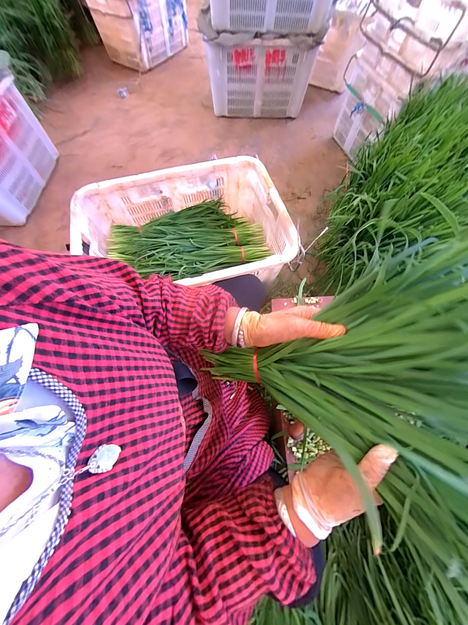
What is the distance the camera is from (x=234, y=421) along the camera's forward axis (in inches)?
17.89

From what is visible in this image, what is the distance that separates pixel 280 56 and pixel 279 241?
132.7 cm

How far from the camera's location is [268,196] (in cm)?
74.9

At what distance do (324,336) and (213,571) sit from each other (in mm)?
304

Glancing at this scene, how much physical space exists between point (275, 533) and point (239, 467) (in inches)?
6.60

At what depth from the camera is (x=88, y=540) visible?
146mm

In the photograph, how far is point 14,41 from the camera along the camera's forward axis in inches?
58.44

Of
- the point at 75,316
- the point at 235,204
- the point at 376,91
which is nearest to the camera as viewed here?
the point at 75,316

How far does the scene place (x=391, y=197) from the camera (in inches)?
24.71

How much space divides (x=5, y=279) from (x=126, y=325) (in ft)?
0.335

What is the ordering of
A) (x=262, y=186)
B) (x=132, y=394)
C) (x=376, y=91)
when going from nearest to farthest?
(x=132, y=394) < (x=262, y=186) < (x=376, y=91)

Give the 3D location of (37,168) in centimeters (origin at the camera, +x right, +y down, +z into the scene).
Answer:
(-119.3, -87.5, 121.2)

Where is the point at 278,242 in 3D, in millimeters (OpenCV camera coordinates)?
(164, -259, 739)

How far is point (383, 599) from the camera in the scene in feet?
1.532

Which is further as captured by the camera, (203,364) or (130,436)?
(203,364)

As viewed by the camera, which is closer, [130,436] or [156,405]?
[130,436]

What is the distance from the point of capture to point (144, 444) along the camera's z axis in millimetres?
204

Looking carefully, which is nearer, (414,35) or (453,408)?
(453,408)

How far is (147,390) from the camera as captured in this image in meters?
0.228

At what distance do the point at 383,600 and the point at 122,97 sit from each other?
291.2 centimetres

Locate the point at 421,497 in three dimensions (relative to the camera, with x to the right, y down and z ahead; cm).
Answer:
(20.0, 19.8, 21.3)

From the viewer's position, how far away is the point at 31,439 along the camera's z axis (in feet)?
0.464

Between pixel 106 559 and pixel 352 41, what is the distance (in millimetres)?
2602
